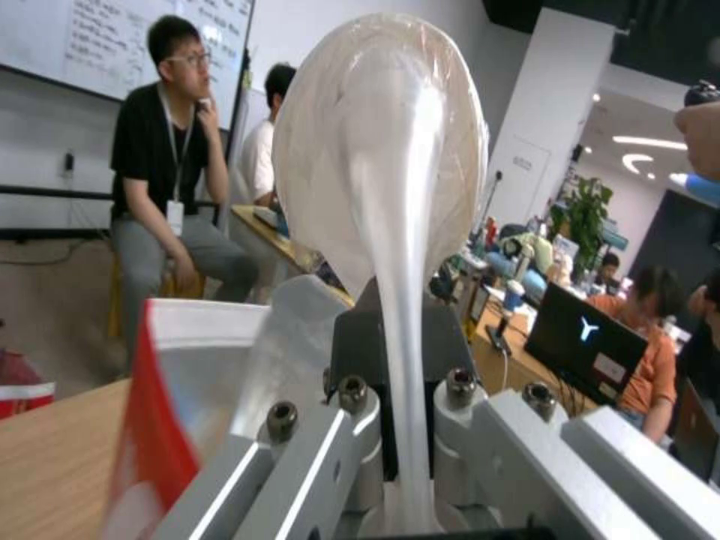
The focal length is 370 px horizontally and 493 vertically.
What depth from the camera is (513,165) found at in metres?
4.58

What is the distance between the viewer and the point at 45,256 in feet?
6.26

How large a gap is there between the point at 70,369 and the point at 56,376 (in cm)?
5.2

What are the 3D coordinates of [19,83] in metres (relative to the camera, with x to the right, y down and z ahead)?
(-1.757, -0.741, 1.874)

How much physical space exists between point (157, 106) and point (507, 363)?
159.1 cm

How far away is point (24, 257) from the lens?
6.054ft

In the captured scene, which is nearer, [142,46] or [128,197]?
[128,197]

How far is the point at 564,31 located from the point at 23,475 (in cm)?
537.5

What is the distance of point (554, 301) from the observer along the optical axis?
1422 mm

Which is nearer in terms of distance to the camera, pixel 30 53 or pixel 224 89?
pixel 30 53

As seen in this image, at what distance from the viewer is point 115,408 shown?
1.677 ft

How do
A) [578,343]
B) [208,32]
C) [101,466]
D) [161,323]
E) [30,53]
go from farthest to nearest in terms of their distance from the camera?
[208,32], [30,53], [578,343], [101,466], [161,323]

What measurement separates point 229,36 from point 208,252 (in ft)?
4.74

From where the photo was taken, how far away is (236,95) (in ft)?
8.67

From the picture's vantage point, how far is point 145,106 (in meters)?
1.45

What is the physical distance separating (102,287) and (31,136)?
0.76 metres

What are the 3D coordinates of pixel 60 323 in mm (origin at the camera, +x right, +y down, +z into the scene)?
(-1343, 168, 1624)

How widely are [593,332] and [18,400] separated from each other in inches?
71.14

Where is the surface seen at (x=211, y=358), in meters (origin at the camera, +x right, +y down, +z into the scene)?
(-0.113, 0.048, 0.278)

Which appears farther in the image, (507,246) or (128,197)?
(507,246)

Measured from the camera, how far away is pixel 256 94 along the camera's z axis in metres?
2.78

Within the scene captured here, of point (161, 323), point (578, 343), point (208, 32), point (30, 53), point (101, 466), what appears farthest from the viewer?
point (208, 32)

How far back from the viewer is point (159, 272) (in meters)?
1.42
